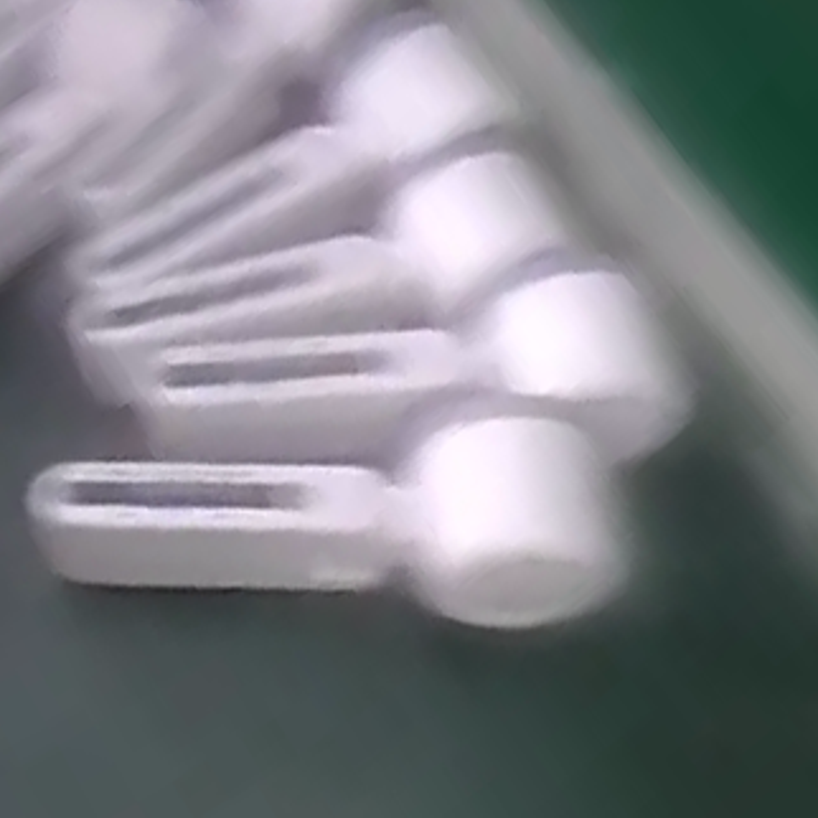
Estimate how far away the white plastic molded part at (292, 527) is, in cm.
47.6
